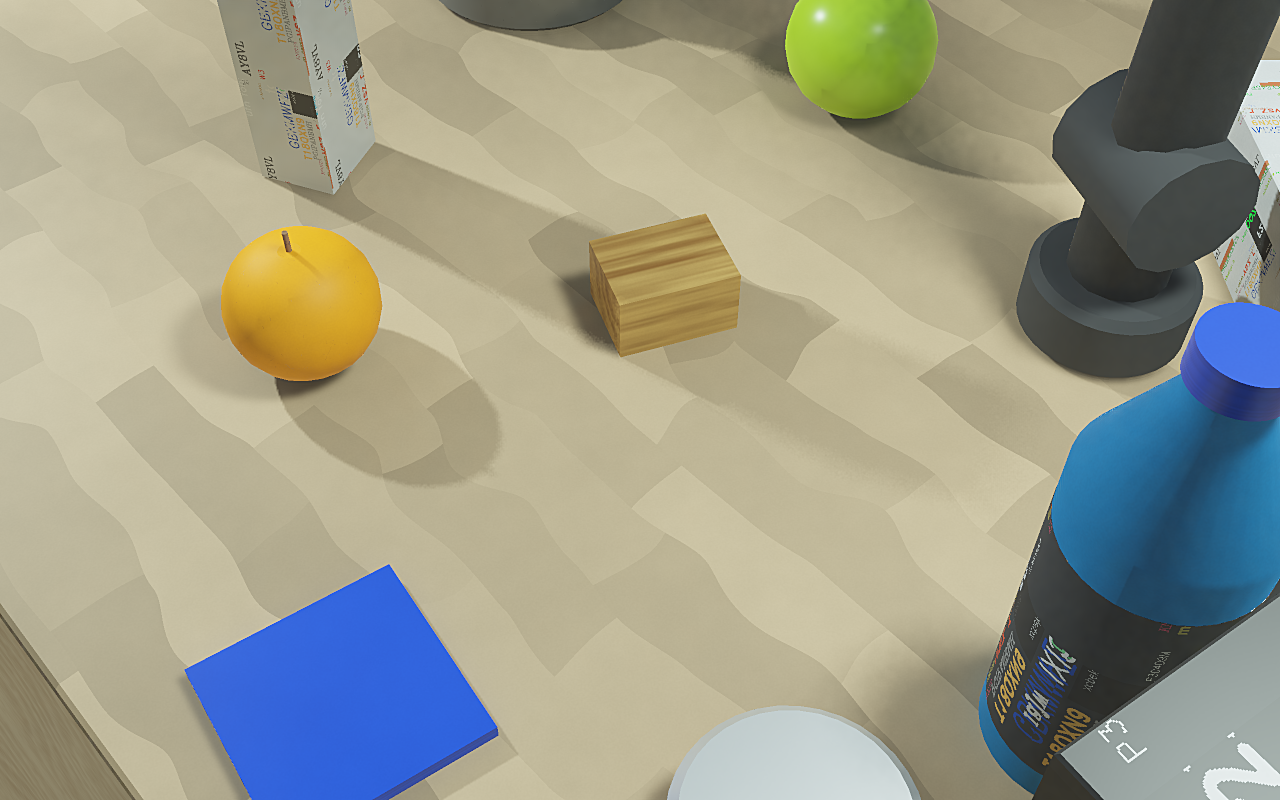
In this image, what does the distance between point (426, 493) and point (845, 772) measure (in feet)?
0.697

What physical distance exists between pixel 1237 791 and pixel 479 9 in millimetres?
634

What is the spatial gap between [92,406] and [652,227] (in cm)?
25.7

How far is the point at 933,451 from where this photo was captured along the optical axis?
59.9 centimetres

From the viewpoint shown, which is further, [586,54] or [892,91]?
[586,54]

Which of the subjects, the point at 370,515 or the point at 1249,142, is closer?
the point at 370,515

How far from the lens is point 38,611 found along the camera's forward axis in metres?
0.546

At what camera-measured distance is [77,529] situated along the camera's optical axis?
22.51 inches

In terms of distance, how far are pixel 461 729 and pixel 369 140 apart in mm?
340

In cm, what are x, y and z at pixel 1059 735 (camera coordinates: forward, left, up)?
(46.6, -13.8, -11.0)

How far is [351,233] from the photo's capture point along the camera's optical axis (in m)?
0.687

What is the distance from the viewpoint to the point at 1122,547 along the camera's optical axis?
39.3 centimetres

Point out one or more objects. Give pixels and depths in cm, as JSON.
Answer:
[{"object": "bottle", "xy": [1145, 544], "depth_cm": 38.9}]

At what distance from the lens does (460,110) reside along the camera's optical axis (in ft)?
2.458

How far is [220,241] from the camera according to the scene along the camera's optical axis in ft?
2.240

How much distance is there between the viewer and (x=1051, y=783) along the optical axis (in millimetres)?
270

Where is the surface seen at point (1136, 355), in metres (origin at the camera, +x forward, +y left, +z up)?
(0.610, -0.214, 0.019)

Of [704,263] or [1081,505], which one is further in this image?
[704,263]
